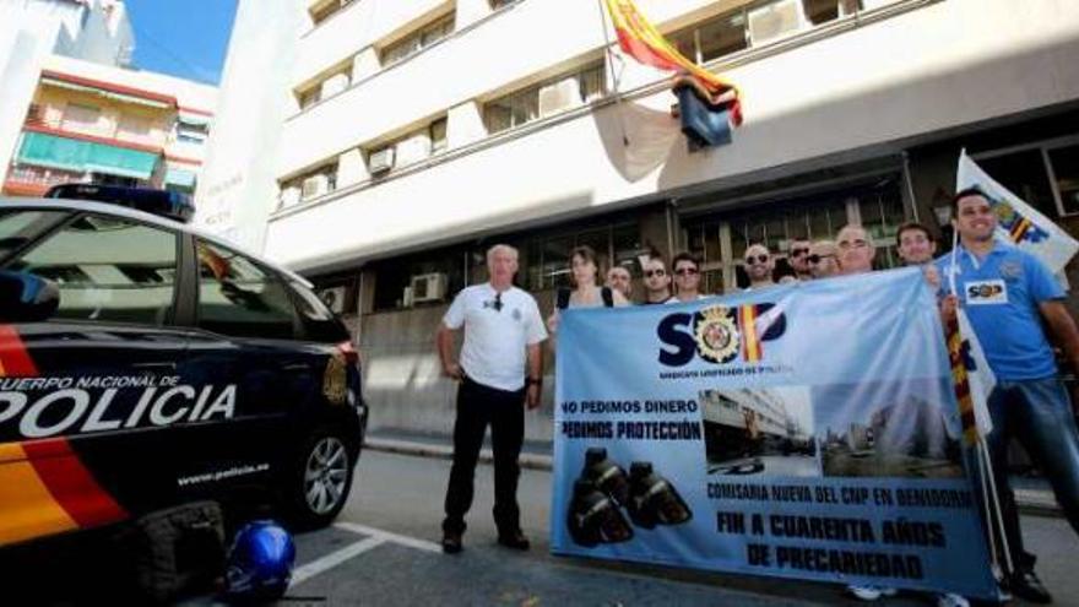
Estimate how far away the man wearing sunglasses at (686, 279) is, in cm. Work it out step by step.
Edge pixels: (686, 252), (686, 301)
Physical size ≈ 34.5 cm
Size in the image = 301 − 252 = 49 px
Focal length ≈ 550 px
Distance = focal length × physical size / size in the image = 550 × 34.5 / 49 = 387.2 cm
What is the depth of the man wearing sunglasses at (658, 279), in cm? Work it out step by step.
Edge pixels: (654, 255), (659, 303)
Physical size ≈ 36.1 cm
Size in the image = √((659 − 654)² + (303 − 255)²) = 48 px
Distance = focal length × physical size / size in the image = 550 × 36.1 / 48 = 413.6 cm
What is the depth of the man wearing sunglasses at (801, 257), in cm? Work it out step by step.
Edge pixels: (798, 238), (801, 281)
Physical size ≈ 35.3 cm
Size in the image = √((801 − 798)² + (281 − 238)²) = 43 px
Distance = focal length × physical size / size in the image = 550 × 35.3 / 43 = 451.5 cm
